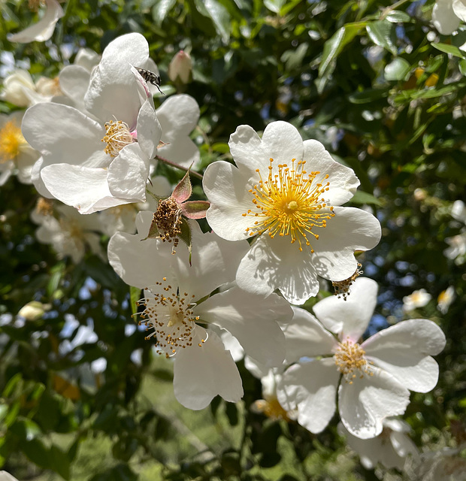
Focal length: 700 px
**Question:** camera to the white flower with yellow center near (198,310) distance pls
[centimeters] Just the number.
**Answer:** 26.4

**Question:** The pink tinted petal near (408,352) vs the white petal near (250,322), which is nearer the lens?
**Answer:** white petal

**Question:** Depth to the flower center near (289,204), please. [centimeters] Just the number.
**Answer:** 24.7

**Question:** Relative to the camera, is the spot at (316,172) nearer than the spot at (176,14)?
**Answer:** Yes.

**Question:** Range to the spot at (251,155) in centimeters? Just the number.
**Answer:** 24.6

